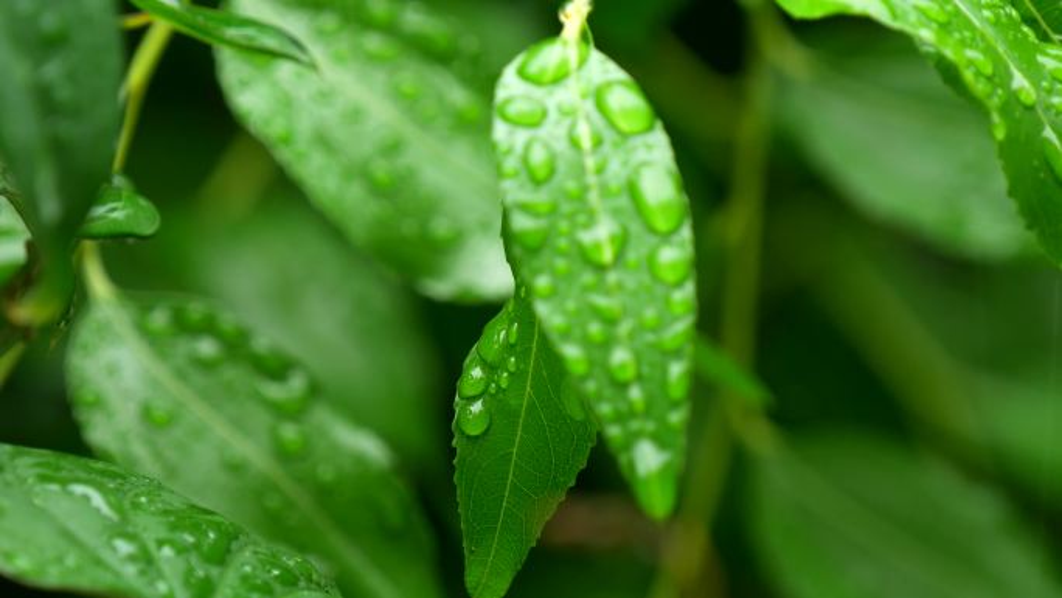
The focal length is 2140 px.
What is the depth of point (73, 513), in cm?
22.2
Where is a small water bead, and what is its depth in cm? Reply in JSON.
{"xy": [659, 198], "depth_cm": 20.5}
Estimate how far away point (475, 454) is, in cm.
24.0
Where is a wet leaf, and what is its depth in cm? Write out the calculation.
Pixel: (601, 249)
Opposite edges: (550, 39), (666, 510)
Apparent size = √((666 − 550)² + (510 − 39)²) = 485 px
Physical size ≈ 4.6 cm
Distance from the camera = focal length × physical size ÷ apparent size = 2140 × 4.6 ÷ 485 = 20.3 cm
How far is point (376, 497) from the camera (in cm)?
30.7
